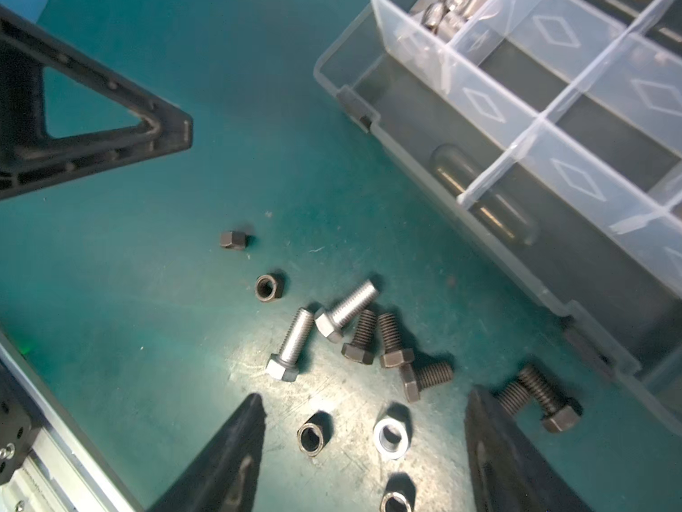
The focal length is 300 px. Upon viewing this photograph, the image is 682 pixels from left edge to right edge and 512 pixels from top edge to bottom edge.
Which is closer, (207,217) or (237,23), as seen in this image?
(207,217)

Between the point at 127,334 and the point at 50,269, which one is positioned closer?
the point at 127,334

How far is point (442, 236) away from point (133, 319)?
0.301 meters

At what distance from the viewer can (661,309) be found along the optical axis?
181 millimetres

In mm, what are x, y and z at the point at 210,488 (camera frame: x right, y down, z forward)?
(-31, 52, 75)

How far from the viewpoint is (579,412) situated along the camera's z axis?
17.3 cm

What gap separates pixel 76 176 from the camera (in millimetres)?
123

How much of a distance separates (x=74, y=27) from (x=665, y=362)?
2.269ft

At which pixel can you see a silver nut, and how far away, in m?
(389, 437), 0.217 m

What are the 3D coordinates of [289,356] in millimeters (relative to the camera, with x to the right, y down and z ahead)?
(-38, 71, 234)

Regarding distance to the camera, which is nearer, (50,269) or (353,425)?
(353,425)

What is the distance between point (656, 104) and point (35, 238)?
0.588 metres

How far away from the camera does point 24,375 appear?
339mm

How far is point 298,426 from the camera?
24.1 centimetres

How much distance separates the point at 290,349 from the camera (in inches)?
9.23

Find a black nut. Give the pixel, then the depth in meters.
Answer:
(268, 287), 0.265 meters

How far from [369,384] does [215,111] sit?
11.31 inches

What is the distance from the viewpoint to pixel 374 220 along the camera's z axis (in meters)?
0.244

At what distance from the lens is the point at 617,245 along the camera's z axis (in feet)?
0.629
